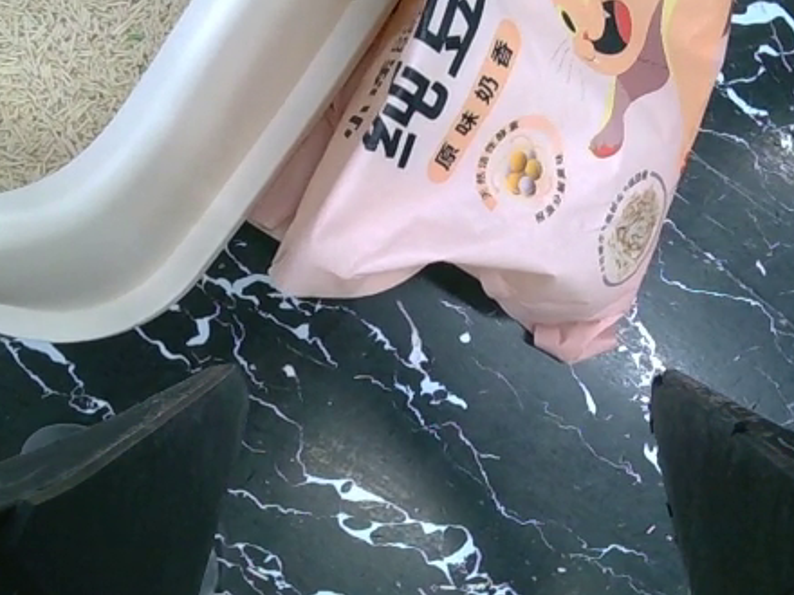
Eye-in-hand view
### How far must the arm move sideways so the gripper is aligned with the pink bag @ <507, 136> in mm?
Right: 20 millimetres.

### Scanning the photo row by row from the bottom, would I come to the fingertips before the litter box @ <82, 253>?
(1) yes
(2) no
(1) yes

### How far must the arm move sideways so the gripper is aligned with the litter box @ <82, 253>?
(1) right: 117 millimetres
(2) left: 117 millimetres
(2) left: 117 millimetres

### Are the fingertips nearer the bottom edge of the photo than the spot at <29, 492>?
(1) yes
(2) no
(2) no

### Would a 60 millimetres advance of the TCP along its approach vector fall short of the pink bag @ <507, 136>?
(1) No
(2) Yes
(2) Yes

